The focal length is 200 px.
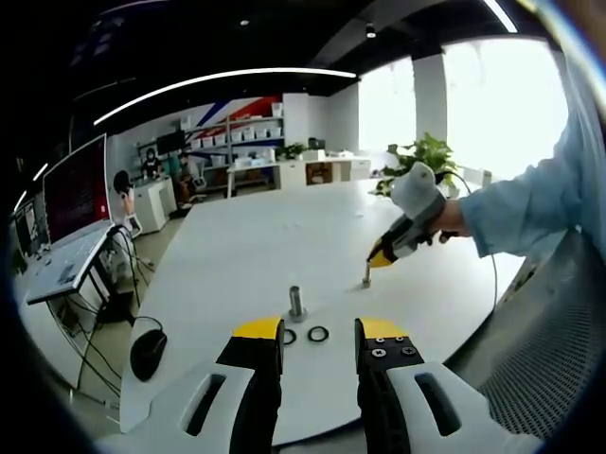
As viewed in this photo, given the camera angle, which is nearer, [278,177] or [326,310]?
[326,310]

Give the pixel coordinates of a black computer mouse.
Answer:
[148,352]

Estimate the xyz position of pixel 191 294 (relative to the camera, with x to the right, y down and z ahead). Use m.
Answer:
(-0.279, 0.144, 0.369)

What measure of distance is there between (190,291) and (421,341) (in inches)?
18.70

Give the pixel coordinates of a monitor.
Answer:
[76, 189]

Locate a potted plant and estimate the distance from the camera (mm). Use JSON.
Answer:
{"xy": [426, 156], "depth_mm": 845}

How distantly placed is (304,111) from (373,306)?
5.936 m

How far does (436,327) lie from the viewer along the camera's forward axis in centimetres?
27.3

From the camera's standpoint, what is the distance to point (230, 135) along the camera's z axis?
15.086ft

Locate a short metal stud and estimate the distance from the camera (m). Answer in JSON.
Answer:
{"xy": [296, 303], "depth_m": 0.308}

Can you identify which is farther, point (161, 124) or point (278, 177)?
point (161, 124)

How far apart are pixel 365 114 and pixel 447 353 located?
467.5cm

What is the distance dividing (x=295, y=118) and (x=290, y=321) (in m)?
5.824

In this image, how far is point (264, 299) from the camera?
370mm

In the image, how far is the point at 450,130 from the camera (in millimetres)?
2010

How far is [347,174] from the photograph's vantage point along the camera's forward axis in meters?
3.356

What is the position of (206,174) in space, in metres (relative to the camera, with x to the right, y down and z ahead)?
(-3.000, -1.529, 4.759)

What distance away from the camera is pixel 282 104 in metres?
4.803

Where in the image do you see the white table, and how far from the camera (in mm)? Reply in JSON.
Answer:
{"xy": [275, 236], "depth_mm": 624}

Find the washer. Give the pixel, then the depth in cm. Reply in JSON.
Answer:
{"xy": [311, 336], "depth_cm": 28.9}

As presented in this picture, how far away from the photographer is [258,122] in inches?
190.03

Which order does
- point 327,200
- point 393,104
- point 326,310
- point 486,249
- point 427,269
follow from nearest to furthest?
point 486,249, point 326,310, point 427,269, point 327,200, point 393,104

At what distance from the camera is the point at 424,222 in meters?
0.270
